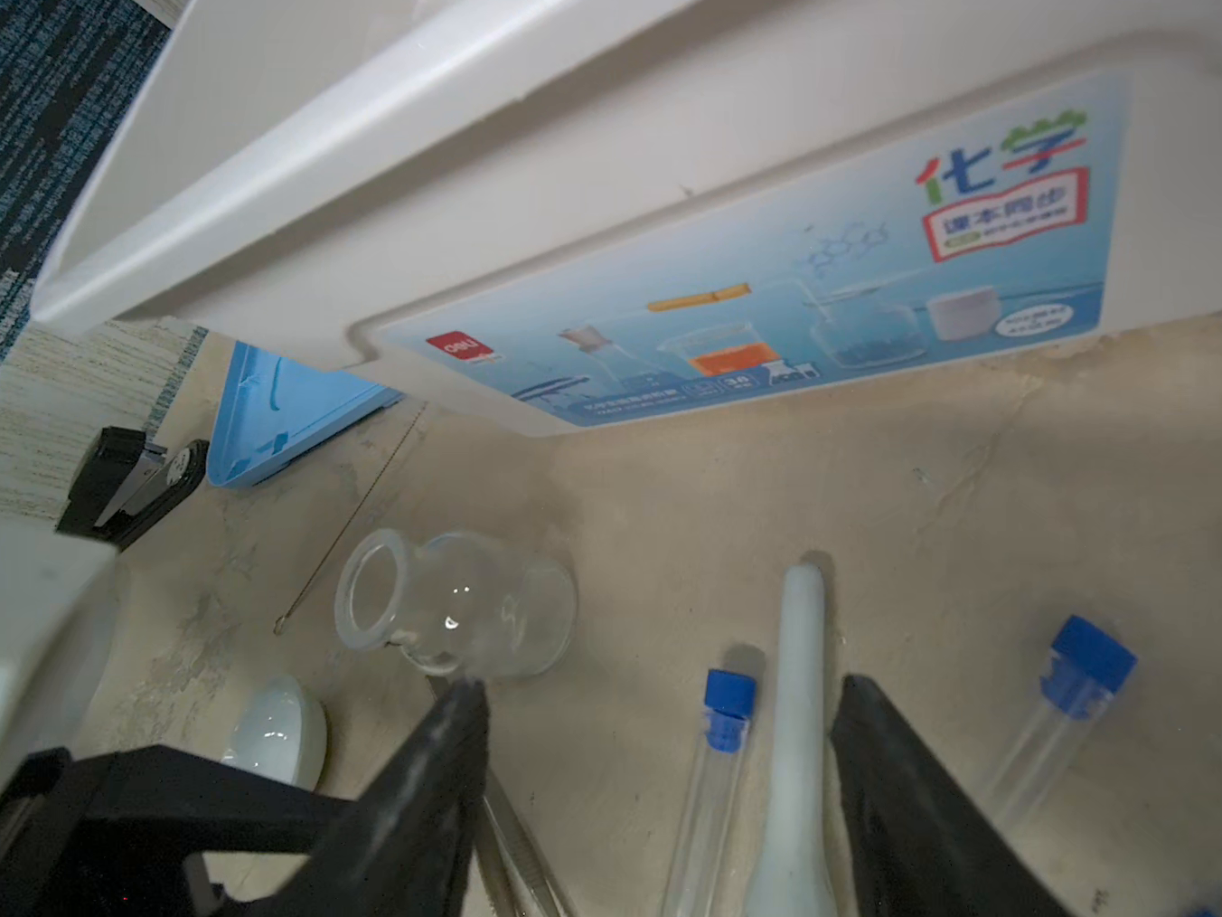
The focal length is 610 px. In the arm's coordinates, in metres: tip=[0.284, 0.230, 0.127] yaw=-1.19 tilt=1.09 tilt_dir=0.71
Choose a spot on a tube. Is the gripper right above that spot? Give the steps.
Tube: pixel (710, 775)
Spot straight below the gripper: (857, 733)
Gap right in the picture ~ -0.048 m
Gap up in the picture ~ -0.010 m
Picture right, in the arm's axes = (cos(yaw), sin(yaw)) = (cos(-1.19), sin(-1.19)) = (0.372, -0.928)
Picture up, in the arm's axes = (-sin(yaw), cos(yaw)) = (0.928, 0.372)
Move = gap right * picture right + gap up * picture up = -0.048 * (0.372, -0.928) + (-0.010) * (0.928, 0.372) = (-0.027, 0.041) m
Target = tip + move = (0.284, 0.230) + (-0.027, 0.041) = (0.257, 0.271) m
Length of the move = sqrt((-0.027)**2 + 0.041**2) = 0.049 m
Lined up (within 0.02 m)? 0.049 >= 0.02, so no
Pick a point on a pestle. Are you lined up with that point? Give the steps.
Pestle: pixel (799, 710)
Spot straight below the gripper: (857, 733)
Gap right in the picture ~ -0.015 m
Gap up in the picture ~ 0.006 m
Picture right, in the arm's axes = (cos(yaw), sin(yaw)) = (cos(-1.19), sin(-1.19)) = (0.372, -0.928)
Picture up, in the arm's axes = (-sin(yaw), cos(yaw)) = (0.928, 0.372)
Move = gap right * picture right + gap up * picture up = -0.015 * (0.372, -0.928) + 0.006 * (0.928, 0.372) = (0.000, 0.016) m
Target = tip + move = (0.284, 0.230) + (0.000, 0.016) = (0.284, 0.246) m
Length of the move = sqrt(0.000**2 + 0.016**2) = 0.016 m
Lined up (within 0.02 m)? 0.016 < 0.02, so yes
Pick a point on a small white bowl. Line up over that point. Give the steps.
Small white bowl: pixel (279, 739)
Spot straight below the gripper: (857, 733)
Gap right in the picture ~ -0.269 m
Gap up in the picture ~ 0.002 m
Picture right, in the arm's axes = (cos(yaw), sin(yaw)) = (cos(-1.19), sin(-1.19)) = (0.372, -0.928)
Picture up, in the arm's axes = (-sin(yaw), cos(yaw)) = (0.928, 0.372)
Move = gap right * picture right + gap up * picture up = -0.269 * (0.372, -0.928) + 0.002 * (0.928, 0.372) = (-0.098, 0.250) m
Target = tip + move = (0.284, 0.230) + (-0.098, 0.250) = (0.186, 0.480) m
Length of the move = sqrt((-0.098)**2 + 0.250**2) = 0.269 m
Lined up before the move (within 0.02 m)? 0.269 >= 0.02, so no
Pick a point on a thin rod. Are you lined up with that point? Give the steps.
Thin rod: pixel (361, 505)
Spot straight below the gripper: (857, 733)
Gap right in the picture ~ -0.258 m
Gap up in the picture ~ 0.109 m
Picture right, in the arm's axes = (cos(yaw), sin(yaw)) = (cos(-1.19), sin(-1.19)) = (0.372, -0.928)
Picture up, in the arm's axes = (-sin(yaw), cos(yaw)) = (0.928, 0.372)
Move = gap right * picture right + gap up * picture up = -0.258 * (0.372, -0.928) + 0.109 * (0.928, 0.372) = (0.005, 0.280) m
Target = tip + move = (0.284, 0.230) + (0.005, 0.280) = (0.289, 0.510) m
Length of the move = sqrt(0.005**2 + 0.280**2) = 0.280 m
Lined up (within 0.02 m)? 0.280 >= 0.02, so no
